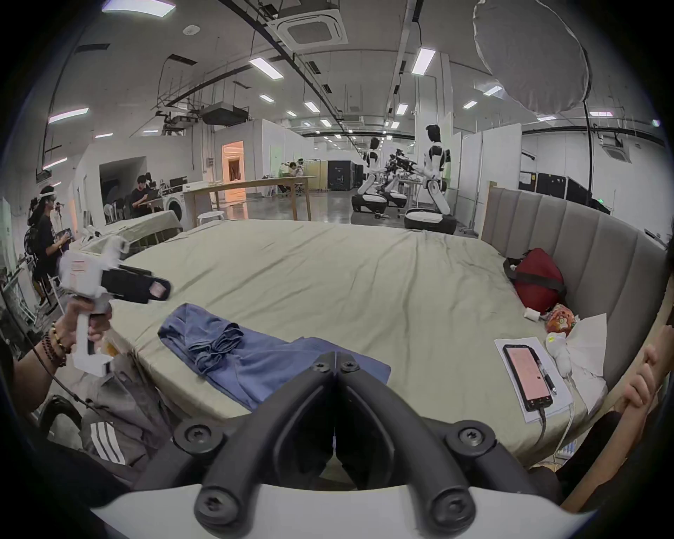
depth of the blue short-sleeved shirt seen at 255,357 = 28.0 centimeters.
point 248,277 z-depth = 56.2 centimeters.
Euclidean the blue short-sleeved shirt seen at 255,357–point 304,355 = 7.9 centimeters.
deeper of point 302,268 and point 265,307 = Point 302,268.
closest between point 342,162 and point 451,354 = Point 451,354.
camera range to point 304,355 = 28.7 centimeters.
point 442,399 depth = 23.7 centimeters.
